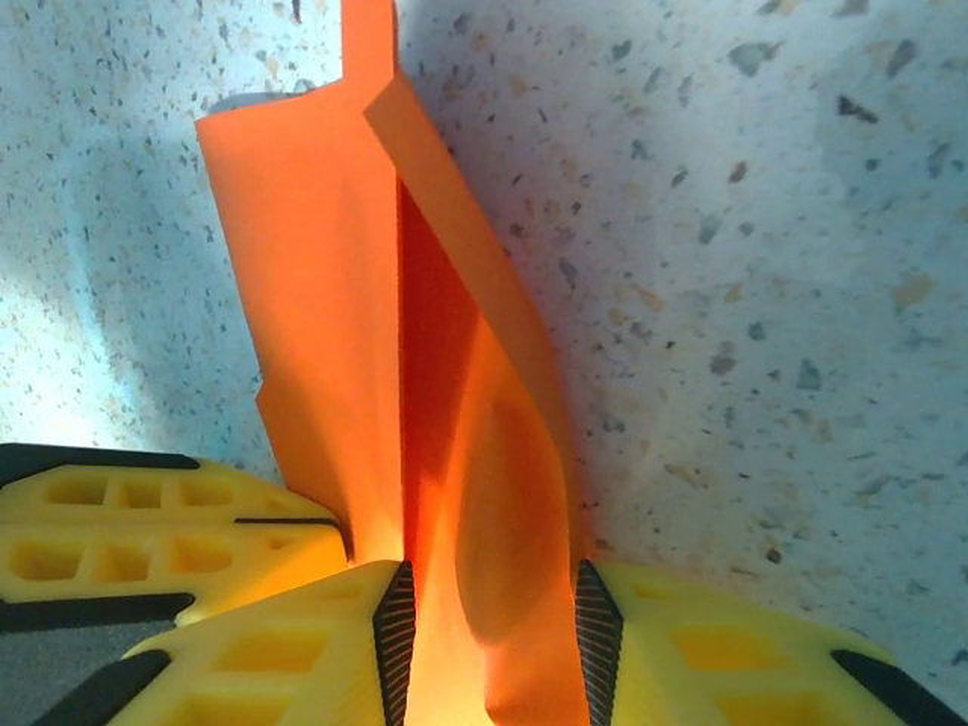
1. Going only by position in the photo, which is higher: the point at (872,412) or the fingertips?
the point at (872,412)
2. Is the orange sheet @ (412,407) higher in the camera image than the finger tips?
yes
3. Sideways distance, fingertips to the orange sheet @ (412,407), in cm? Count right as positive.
-1.5
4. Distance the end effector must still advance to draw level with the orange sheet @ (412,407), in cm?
2.3
